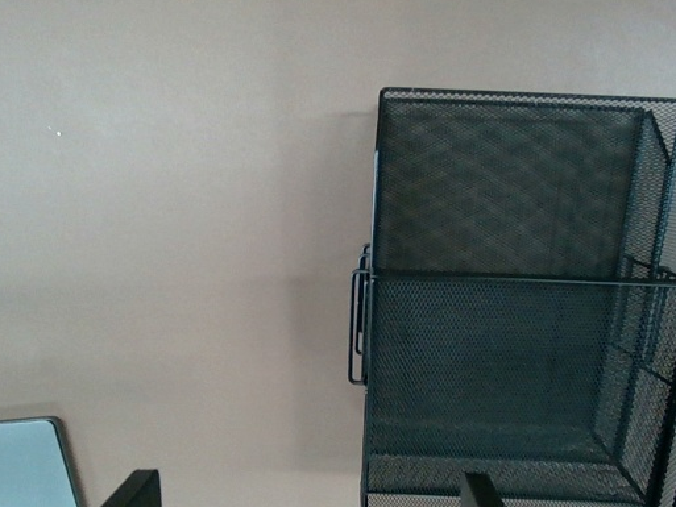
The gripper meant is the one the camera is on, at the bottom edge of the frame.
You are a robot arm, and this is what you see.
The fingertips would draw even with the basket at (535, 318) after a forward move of 0.344m.
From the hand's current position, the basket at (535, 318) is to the right.
